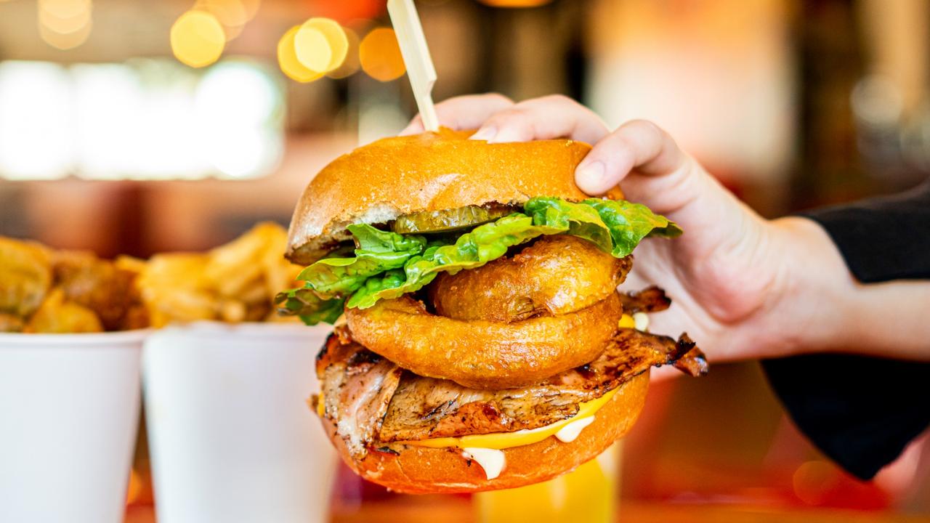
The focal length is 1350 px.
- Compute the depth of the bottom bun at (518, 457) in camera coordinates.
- It's roughly 0.440m from the lens.
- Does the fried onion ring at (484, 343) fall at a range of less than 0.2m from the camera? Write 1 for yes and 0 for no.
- 0
